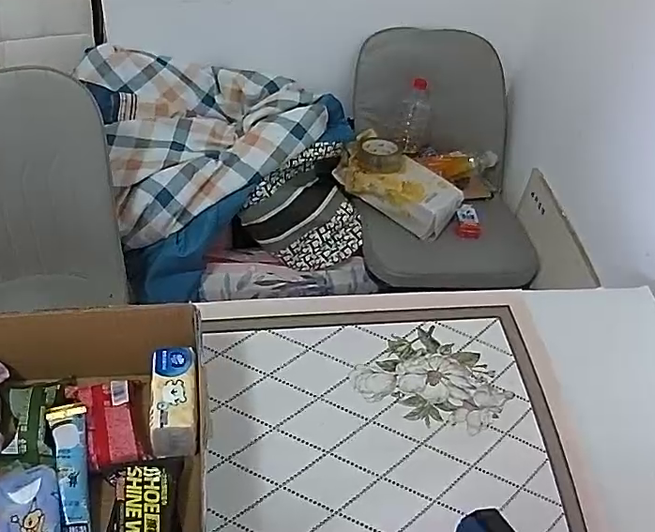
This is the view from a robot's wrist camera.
Query: Answer this for the image: the surface at (509,488) closer to the camera than the checked blanket seen at (207,141)? (yes/no)
Result: Yes.
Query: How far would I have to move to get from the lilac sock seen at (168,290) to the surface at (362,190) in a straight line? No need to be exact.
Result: No lilac sock visible.
Query: What's the depth to the surface at (505,397)? No need to be exact.
Result: About 65 cm.
Query: For this image, determine the depth of the black shoe-shine pack. No need to be exact.
Result: About 47 cm.
Query: How much larger is the depth of the surface at (300,167) than that of the patterned table seen at (404,509)? No need to be exact.
Result: About 65 cm.
